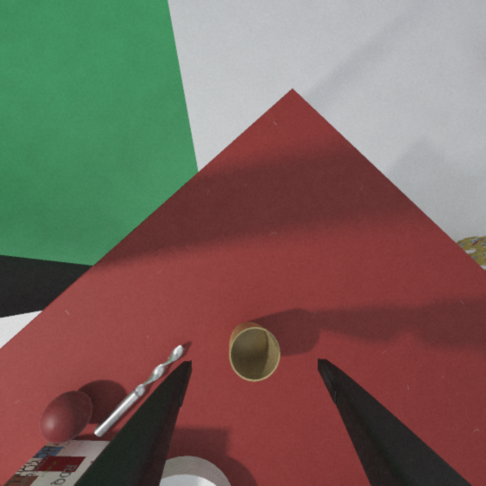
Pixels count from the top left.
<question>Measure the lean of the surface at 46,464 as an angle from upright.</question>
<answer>approx. 0 degrees</answer>
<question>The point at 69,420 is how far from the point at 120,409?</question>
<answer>approx. 42 mm</answer>
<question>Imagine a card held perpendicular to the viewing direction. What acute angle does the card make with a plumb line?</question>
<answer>approx. 80 degrees</answer>
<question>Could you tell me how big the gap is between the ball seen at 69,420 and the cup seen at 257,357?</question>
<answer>approx. 138 mm</answer>
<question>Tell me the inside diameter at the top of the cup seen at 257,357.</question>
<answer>approx. 44 mm</answer>
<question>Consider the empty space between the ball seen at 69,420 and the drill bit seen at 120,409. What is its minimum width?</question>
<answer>approx. 10 mm</answer>
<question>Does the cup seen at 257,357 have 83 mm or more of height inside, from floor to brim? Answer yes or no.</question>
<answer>no</answer>
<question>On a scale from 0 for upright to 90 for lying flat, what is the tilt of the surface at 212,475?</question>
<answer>approx. 0 degrees</answer>
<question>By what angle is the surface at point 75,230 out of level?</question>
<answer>approx. 90 degrees</answer>
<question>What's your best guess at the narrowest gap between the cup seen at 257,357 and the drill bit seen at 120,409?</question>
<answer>approx. 47 mm</answer>
